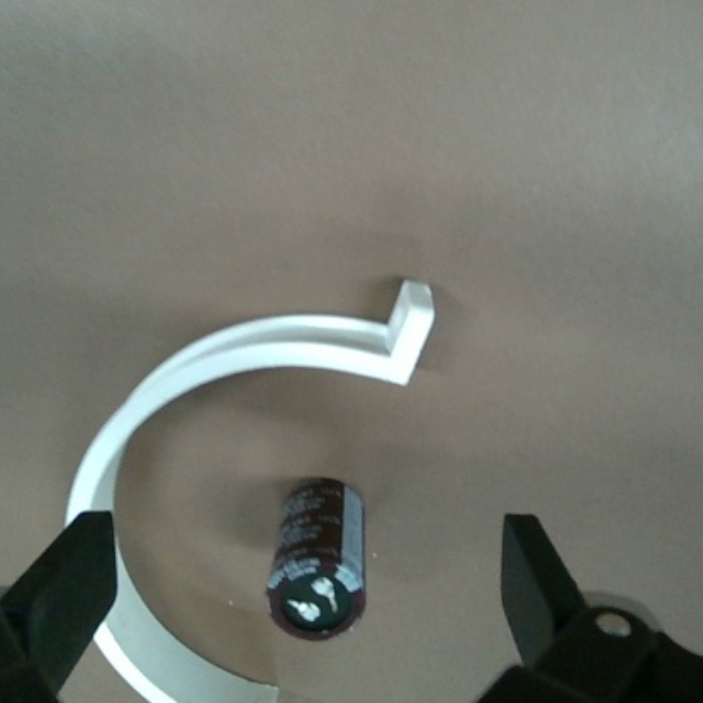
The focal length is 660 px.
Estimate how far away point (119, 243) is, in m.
0.210
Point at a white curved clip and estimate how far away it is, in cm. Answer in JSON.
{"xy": [158, 664], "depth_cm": 23.6}
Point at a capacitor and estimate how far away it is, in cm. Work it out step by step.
Location: (316, 591)
Edge pixels: (315, 478), (315, 639)
Size in pixels = 639 - 478 = 161 px
Physical size ≈ 5.1 cm
Distance from the camera = focal length · physical size / size in pixels = 660 · 5.1 / 161 = 20.9 cm
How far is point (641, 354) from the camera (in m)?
0.217
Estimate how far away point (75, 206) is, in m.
0.207
